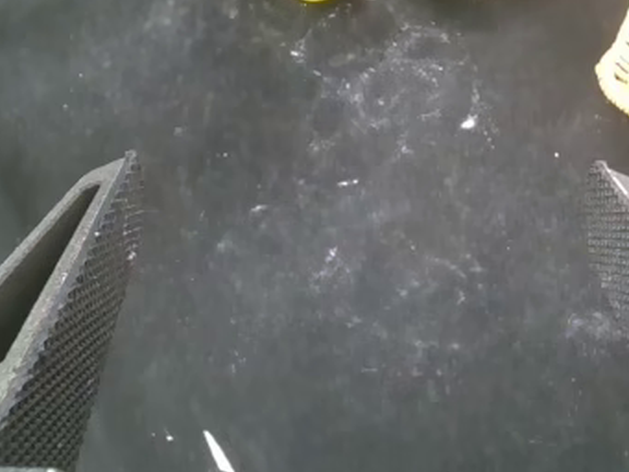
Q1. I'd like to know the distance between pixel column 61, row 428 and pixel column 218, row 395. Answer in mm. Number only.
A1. 197

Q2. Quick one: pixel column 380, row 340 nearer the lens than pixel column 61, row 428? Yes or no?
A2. No.

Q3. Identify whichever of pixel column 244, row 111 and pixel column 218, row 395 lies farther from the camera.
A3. pixel column 244, row 111

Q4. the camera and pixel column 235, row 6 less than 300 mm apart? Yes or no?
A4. No.

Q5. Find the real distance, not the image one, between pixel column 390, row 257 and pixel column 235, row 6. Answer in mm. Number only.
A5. 208

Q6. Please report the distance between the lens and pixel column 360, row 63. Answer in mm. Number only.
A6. 359

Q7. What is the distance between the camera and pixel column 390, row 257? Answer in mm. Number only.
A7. 305

